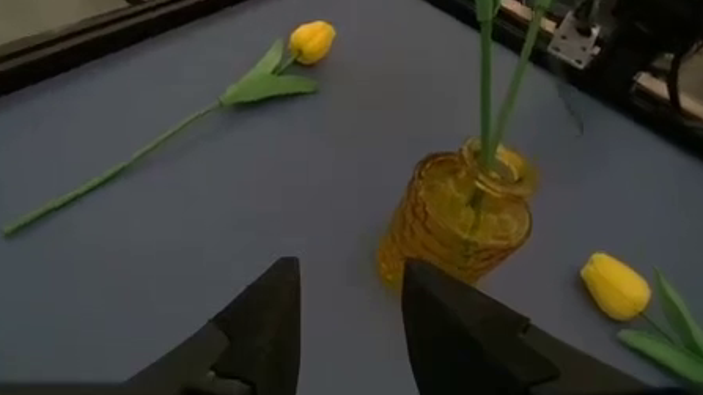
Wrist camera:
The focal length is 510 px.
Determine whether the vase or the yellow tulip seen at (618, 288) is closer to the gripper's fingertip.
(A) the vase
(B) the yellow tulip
A
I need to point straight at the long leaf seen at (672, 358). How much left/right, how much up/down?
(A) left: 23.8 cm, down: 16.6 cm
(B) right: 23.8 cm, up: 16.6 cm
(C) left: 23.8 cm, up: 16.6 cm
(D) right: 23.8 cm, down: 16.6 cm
D
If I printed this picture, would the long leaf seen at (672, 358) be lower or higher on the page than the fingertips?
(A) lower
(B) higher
A
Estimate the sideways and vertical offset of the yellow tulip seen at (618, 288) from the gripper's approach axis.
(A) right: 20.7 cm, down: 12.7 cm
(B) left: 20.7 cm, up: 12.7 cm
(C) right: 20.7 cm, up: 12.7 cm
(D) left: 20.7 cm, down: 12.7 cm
A
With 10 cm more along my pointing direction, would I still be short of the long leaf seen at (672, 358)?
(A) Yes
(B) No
A
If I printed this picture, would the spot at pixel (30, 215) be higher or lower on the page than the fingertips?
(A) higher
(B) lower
A
